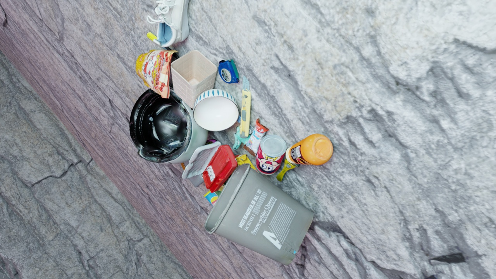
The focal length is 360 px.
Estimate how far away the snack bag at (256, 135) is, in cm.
90.7
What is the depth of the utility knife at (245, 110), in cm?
88.5
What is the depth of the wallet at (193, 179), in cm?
119.7
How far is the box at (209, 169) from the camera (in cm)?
103.0
